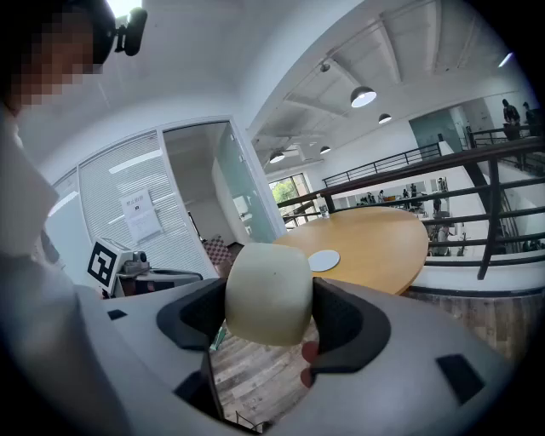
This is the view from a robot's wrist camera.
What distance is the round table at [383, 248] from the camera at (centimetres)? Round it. 42
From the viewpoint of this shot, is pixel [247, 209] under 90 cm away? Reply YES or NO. NO.
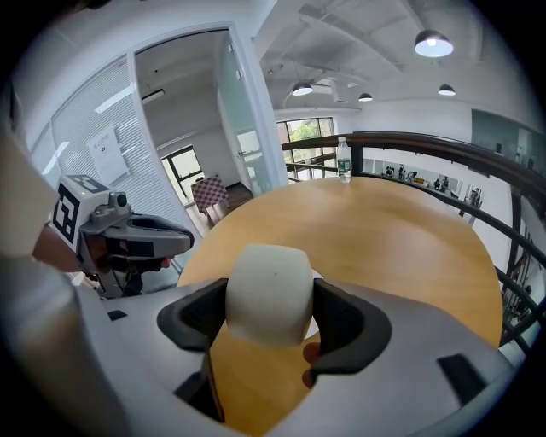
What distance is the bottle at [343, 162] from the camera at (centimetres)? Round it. 55
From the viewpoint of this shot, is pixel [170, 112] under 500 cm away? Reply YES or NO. YES.
